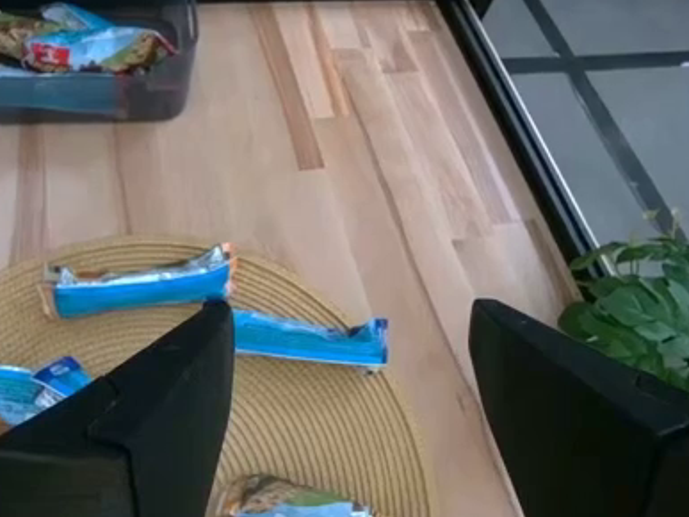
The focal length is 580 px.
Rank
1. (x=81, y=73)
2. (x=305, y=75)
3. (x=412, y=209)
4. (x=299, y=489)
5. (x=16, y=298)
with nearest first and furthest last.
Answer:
1. (x=299, y=489)
2. (x=16, y=298)
3. (x=81, y=73)
4. (x=412, y=209)
5. (x=305, y=75)

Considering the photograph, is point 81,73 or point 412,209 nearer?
point 81,73

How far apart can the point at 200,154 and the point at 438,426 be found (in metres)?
0.275

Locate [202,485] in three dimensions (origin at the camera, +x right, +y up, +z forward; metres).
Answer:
(-0.021, -0.033, 0.084)

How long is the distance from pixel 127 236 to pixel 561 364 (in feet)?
1.256

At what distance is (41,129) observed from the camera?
43.5 cm

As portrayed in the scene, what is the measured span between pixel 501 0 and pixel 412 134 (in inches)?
70.43

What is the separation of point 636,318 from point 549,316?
137 mm

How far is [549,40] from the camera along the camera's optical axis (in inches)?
79.12

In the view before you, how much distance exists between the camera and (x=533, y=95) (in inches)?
72.98

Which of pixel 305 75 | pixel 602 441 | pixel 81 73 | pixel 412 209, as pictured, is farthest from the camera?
pixel 305 75

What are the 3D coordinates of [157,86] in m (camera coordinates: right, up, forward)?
(-0.145, 0.133, 0.434)

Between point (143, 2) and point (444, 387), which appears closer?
point (444, 387)

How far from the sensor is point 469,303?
0.460 meters

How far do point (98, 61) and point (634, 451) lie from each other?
1.483 ft

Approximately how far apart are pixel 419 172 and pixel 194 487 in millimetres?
450

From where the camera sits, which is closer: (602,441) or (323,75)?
(602,441)

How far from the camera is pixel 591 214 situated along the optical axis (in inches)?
66.02

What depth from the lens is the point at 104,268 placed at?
1.300 ft

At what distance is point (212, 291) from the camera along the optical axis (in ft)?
1.291

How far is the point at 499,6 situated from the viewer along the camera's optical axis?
2.025m

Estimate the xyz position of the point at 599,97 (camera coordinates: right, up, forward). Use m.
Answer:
(0.837, 0.534, 1.930)

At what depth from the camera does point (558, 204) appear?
0.513m
